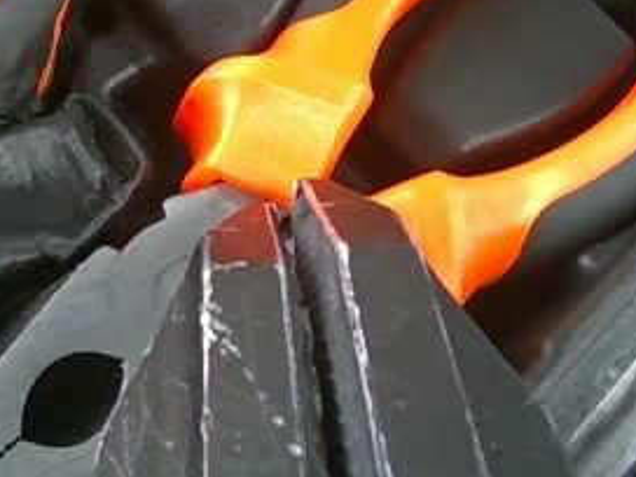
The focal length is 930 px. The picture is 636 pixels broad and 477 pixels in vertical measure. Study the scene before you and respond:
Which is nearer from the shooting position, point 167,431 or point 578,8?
point 167,431

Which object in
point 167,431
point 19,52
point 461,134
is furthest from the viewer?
point 461,134

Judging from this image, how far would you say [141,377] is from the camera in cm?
8.7

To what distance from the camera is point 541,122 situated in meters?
0.14

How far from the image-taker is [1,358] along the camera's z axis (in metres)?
0.09

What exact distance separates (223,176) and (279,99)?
1.2 cm

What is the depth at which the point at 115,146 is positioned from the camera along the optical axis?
11.0 centimetres

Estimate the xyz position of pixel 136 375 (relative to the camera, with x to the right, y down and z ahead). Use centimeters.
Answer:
(-1.7, 1.3, 8.8)

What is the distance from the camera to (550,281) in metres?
0.12

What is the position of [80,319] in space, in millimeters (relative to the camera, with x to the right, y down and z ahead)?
(-24, 8, 91)

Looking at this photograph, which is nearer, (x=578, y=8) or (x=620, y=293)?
(x=620, y=293)

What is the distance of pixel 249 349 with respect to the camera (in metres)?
0.08

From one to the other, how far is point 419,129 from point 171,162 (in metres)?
0.04

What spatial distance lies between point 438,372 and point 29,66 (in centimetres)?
6.0

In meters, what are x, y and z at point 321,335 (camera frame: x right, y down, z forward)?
(0.000, 0.010, 0.095)

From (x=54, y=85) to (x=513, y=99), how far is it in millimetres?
66

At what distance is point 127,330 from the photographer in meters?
0.09

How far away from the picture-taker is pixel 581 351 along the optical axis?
0.359 feet

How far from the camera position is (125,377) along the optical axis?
8.9cm

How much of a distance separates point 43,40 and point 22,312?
0.110 ft

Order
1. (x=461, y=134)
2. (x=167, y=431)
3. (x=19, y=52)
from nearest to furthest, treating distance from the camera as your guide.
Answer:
(x=167, y=431)
(x=19, y=52)
(x=461, y=134)
